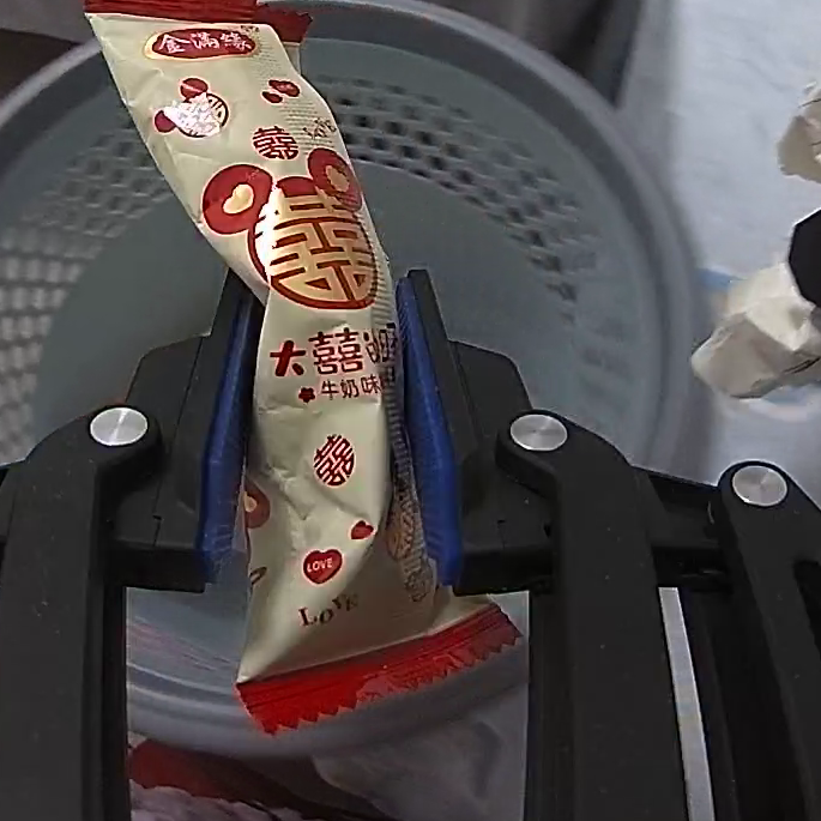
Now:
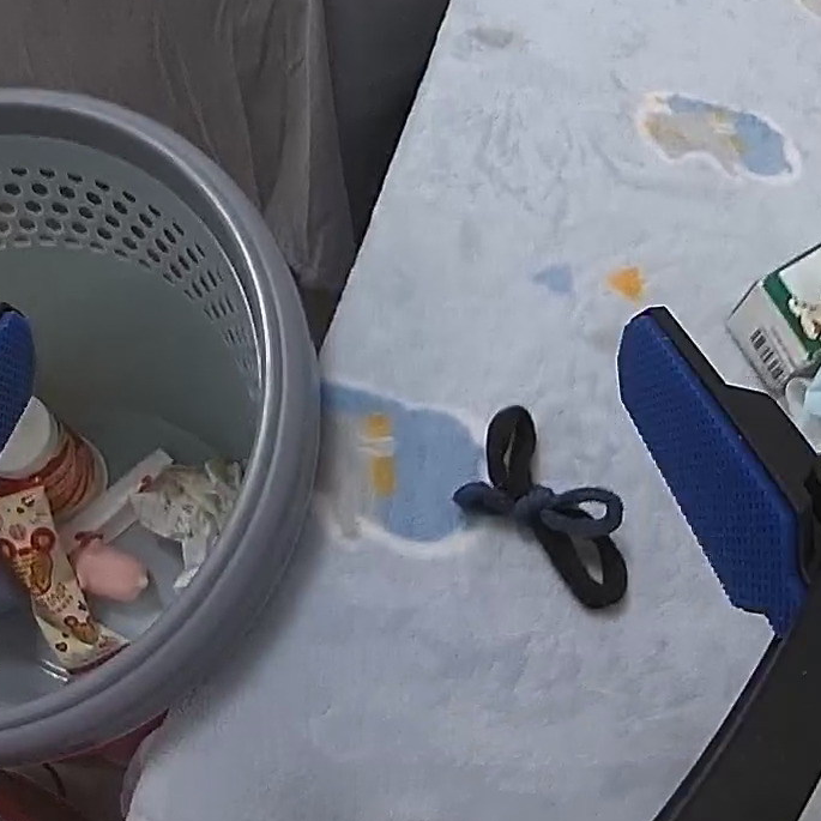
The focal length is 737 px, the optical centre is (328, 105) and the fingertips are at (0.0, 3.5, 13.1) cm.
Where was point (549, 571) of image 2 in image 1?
out of view
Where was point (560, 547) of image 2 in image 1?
out of view
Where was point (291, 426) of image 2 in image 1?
[691, 308]
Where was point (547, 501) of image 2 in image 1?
out of view
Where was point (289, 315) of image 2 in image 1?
[669, 199]
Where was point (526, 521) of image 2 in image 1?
out of view
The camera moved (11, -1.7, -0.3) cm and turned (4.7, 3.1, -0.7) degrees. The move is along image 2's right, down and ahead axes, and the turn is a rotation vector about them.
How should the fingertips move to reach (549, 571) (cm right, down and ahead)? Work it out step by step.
Match in image 1: out of view, so can't triangulate
Depth: about 18.3 cm
Right of the camera: about 6.7 cm
Down from the camera: about 14.1 cm
From the fingertips = (right, down, depth) - fingertips = (6.7, 14.1, 18.3) - (0.0, 3.5, 13.1) = (6.7, 10.6, 5.2) cm
Between the fingers? no
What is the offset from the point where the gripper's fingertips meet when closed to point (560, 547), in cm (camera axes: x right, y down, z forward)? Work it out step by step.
Match in image 1: out of view, so can't triangulate
Depth: about 18.3 cm
Right of the camera: about 6.9 cm
Down from the camera: about 13.2 cm
From the fingertips = (right, down, depth) - fingertips = (6.9, 13.2, 18.3) - (0.0, 3.5, 13.1) = (6.9, 9.7, 5.2) cm
Between the fingers? no
